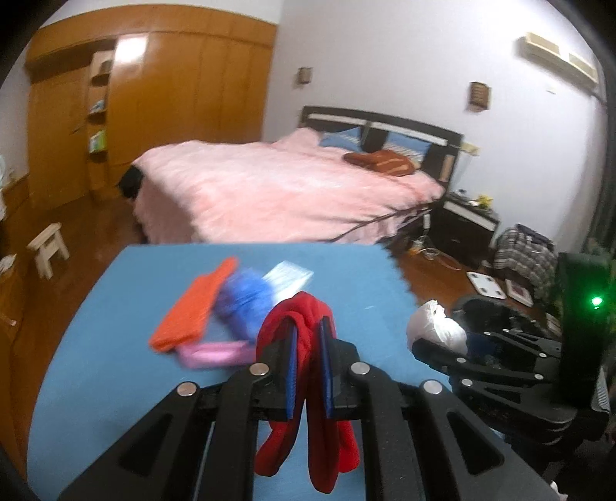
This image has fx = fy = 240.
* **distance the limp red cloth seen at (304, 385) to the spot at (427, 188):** 1.8 m
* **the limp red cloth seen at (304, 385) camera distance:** 0.1 m
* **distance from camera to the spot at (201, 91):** 2.2 m
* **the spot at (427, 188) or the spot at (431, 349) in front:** the spot at (431, 349)
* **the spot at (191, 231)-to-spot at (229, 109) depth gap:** 2.0 m
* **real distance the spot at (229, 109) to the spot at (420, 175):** 2.6 m
